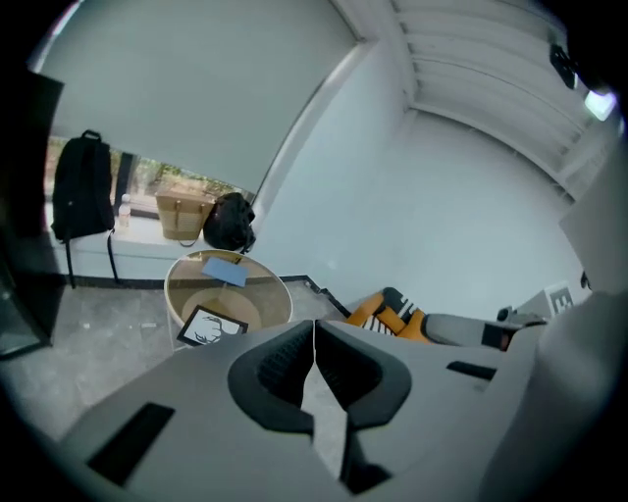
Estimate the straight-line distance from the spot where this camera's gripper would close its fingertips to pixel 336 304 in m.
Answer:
1.913

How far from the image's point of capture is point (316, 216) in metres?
1.480

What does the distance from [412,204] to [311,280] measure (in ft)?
5.261

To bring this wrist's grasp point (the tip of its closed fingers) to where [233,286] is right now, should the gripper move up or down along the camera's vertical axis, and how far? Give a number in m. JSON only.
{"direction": "down", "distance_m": 0.135}

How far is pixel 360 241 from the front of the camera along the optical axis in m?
1.763

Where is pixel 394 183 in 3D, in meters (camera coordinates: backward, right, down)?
(-1.563, 0.976, -0.787)

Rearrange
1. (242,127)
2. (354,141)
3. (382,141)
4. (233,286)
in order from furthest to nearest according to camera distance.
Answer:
(382,141)
(354,141)
(242,127)
(233,286)

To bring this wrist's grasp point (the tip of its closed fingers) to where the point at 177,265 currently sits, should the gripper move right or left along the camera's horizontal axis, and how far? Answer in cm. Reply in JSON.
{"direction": "left", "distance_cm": 64.9}

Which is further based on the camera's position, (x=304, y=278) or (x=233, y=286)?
(x=304, y=278)

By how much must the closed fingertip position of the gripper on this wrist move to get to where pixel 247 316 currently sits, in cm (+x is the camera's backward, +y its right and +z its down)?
(-60.4, -35.7, 30.4)

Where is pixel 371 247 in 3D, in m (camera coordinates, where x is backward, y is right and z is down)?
(-1.684, 0.685, -0.021)

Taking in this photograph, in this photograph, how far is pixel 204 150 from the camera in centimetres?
70.8

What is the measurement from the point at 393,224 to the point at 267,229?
1353 mm

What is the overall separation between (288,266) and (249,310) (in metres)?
0.940

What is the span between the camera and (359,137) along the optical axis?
1.228 metres

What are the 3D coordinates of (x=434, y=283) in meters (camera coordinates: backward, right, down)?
(-1.267, 1.248, 0.358)

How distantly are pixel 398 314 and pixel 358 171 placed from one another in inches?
62.72

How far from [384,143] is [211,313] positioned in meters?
2.292

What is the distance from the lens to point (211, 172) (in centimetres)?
82.1

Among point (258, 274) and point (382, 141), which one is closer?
point (258, 274)

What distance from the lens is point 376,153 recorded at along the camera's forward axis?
5.070 ft

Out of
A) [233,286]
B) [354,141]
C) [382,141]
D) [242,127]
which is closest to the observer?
[233,286]

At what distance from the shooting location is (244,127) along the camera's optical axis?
30.87 inches

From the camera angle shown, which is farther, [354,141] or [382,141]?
[382,141]

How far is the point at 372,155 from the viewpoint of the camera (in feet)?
4.998

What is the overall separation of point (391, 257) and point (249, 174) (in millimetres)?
1606

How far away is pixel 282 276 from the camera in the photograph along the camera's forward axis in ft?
5.511
